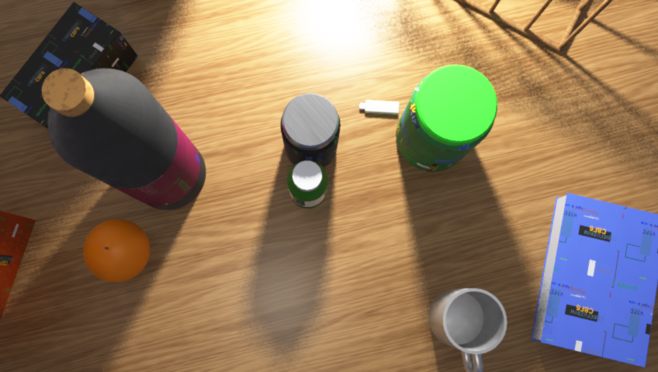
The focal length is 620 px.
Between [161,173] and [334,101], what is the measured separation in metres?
0.26

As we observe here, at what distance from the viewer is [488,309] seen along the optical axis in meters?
0.68

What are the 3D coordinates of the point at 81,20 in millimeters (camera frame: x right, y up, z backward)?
(-273, 183, -684)

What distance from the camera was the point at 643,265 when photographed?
0.69 meters

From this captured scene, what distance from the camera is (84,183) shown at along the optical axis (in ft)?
2.39

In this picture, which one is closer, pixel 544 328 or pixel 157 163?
pixel 157 163

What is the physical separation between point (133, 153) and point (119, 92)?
0.162 ft

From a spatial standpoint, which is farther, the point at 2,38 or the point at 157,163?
the point at 2,38

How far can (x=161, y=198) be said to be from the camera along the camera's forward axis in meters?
0.64

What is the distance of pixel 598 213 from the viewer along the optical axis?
70.3 cm

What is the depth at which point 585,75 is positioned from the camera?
0.77 metres

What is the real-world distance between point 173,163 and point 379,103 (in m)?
0.27

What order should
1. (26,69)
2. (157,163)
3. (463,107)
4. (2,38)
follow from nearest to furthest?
(157,163) < (463,107) < (26,69) < (2,38)

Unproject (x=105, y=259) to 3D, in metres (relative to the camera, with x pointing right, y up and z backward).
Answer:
(-0.234, -0.077, -0.652)

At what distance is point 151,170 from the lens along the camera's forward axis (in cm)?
54.4

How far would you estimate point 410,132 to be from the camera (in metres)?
0.65

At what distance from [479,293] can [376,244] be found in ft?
0.43

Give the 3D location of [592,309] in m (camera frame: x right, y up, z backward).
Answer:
(0.291, -0.137, -0.685)

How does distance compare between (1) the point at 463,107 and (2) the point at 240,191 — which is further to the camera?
(2) the point at 240,191

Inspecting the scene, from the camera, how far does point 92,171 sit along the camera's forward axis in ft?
1.62

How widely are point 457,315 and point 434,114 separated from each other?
24.5 centimetres

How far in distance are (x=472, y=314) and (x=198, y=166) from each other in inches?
13.88

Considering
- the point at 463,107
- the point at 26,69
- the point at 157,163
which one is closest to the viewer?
the point at 157,163
